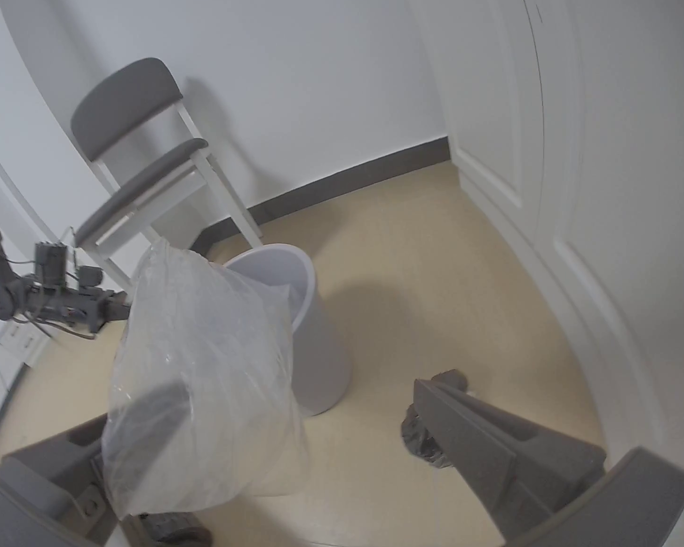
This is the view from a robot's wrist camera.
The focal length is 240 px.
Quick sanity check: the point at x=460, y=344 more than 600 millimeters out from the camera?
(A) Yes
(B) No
B
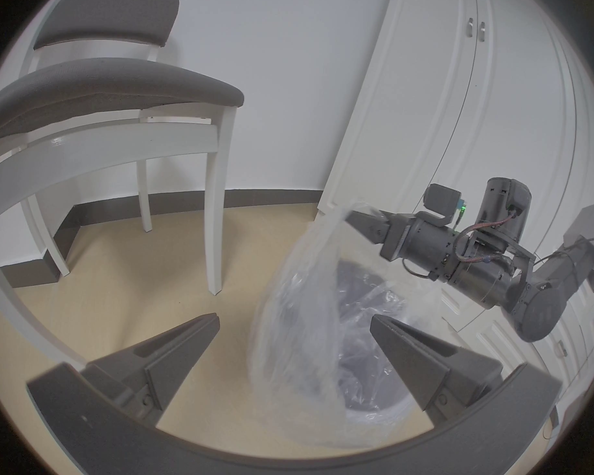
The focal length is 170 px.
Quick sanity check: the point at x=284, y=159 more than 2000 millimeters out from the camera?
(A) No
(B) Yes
A
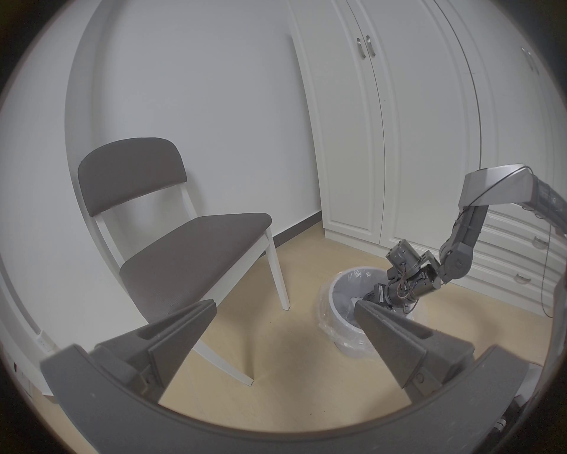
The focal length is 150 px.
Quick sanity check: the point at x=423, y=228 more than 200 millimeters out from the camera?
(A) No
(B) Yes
B
